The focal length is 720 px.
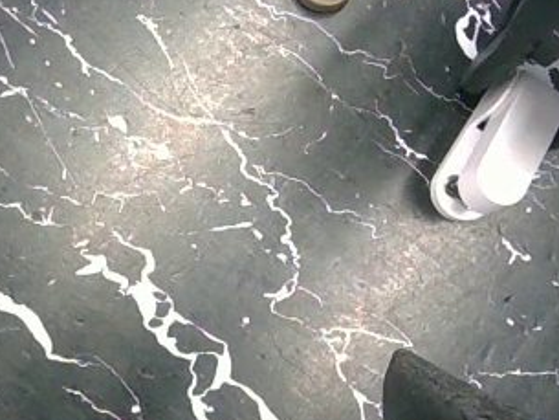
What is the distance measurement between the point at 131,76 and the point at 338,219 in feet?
0.36

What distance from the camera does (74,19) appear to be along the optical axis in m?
0.31

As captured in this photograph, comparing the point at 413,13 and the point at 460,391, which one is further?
the point at 413,13

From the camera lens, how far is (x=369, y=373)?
1.049 ft

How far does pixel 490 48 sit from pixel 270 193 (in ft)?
0.34

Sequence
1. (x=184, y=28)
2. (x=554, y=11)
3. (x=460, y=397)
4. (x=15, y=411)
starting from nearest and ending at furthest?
(x=460, y=397)
(x=554, y=11)
(x=15, y=411)
(x=184, y=28)

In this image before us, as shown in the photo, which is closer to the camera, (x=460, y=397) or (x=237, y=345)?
(x=460, y=397)

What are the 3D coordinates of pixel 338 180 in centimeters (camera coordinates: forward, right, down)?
(32.5, 2.5, -1.2)

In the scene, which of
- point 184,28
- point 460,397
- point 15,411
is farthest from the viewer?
point 184,28

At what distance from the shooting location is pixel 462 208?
1.045 ft

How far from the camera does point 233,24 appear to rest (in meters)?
0.32

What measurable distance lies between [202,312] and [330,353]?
0.06 m

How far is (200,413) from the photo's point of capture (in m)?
0.30

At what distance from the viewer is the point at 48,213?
301 millimetres

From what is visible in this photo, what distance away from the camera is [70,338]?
11.70 inches

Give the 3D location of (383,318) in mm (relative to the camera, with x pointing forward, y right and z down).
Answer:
(323, 45, 48)

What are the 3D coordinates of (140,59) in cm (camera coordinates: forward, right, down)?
(31.4, -6.1, -6.5)

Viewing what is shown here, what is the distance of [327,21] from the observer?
0.33m

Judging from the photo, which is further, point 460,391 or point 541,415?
point 541,415

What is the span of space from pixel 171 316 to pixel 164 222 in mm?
41

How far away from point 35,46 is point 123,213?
0.268ft

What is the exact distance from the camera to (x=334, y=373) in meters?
0.32

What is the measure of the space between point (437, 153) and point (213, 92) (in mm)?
103
